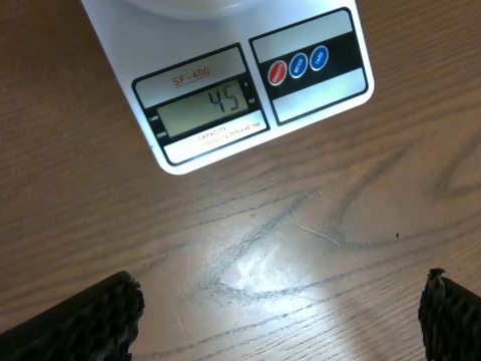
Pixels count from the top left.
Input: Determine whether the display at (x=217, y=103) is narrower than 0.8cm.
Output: No
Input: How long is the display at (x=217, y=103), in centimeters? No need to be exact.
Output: ~5cm
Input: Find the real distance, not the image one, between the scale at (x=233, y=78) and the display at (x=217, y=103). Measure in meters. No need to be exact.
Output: ~0.02m
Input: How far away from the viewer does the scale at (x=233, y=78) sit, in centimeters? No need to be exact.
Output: ~20cm
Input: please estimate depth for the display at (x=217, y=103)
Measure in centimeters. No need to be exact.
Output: ~20cm
